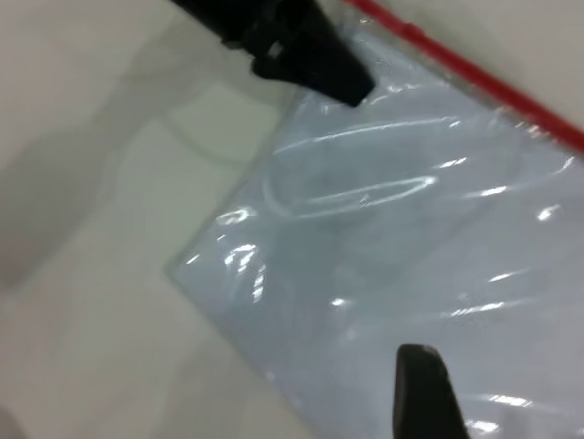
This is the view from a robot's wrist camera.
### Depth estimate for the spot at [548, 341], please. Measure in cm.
Maybe 32.2 cm.

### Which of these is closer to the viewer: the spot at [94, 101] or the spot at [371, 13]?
The spot at [371, 13] is closer.

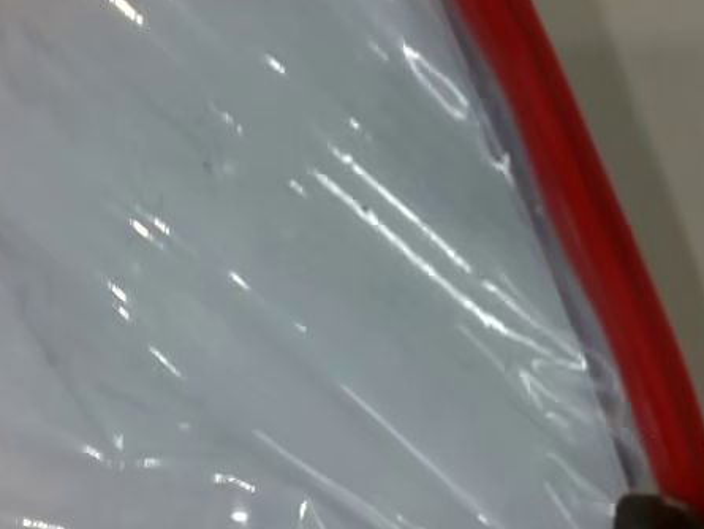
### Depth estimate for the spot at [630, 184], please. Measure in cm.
Maybe 16.1 cm.

